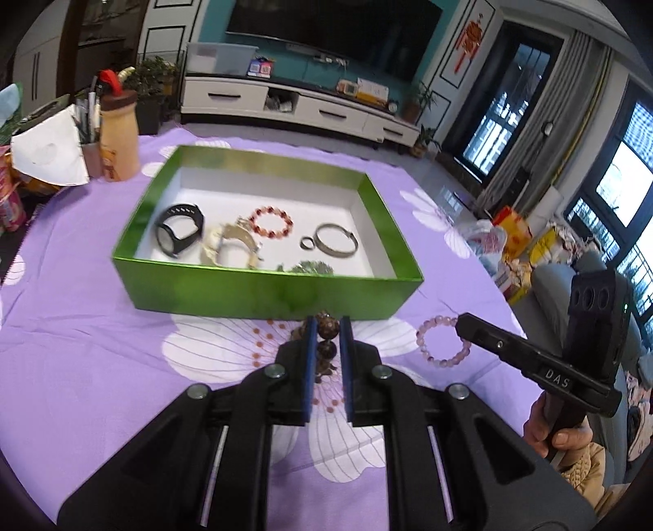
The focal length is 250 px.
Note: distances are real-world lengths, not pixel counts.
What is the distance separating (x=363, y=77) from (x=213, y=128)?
1.335m

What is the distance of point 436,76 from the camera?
6.009 ft

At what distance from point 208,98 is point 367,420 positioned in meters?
1.885

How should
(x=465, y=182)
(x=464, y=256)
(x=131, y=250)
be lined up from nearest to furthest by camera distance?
(x=131, y=250) → (x=464, y=256) → (x=465, y=182)

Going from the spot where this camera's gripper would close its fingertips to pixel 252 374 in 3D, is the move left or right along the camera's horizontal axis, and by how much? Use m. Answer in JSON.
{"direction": "left", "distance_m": 0.025}

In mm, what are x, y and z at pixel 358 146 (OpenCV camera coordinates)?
(278, -982, 2021)

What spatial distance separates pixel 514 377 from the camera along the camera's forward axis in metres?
0.269

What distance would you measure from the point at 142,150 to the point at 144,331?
0.374 metres

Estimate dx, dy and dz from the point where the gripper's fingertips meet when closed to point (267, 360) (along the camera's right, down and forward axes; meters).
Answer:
(-0.052, 0.054, 0.073)

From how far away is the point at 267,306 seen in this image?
0.211 m

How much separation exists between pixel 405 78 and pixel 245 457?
2574 mm

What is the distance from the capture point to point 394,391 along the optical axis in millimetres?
69

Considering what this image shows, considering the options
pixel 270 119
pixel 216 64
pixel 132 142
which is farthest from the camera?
pixel 270 119

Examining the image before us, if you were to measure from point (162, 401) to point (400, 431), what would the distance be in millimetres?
188

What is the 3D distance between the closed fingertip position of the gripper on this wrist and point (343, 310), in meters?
0.111

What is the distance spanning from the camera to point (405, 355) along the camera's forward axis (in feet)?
0.820

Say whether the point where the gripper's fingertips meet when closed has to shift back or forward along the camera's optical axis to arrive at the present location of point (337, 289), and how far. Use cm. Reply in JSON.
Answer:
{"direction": "forward", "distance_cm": 7.8}

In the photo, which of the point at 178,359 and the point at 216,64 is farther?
the point at 216,64

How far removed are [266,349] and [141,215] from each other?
0.567 feet

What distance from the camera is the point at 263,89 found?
1.403 meters

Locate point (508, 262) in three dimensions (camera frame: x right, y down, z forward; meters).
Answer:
(1.040, 0.021, 1.162)

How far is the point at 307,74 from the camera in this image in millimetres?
1658

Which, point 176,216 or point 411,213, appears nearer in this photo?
point 176,216

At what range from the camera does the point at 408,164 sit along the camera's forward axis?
2185 mm

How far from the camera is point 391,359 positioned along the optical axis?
24.3cm

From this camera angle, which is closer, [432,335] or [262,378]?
[262,378]

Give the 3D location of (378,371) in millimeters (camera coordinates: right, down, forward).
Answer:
(18, 38, 78)
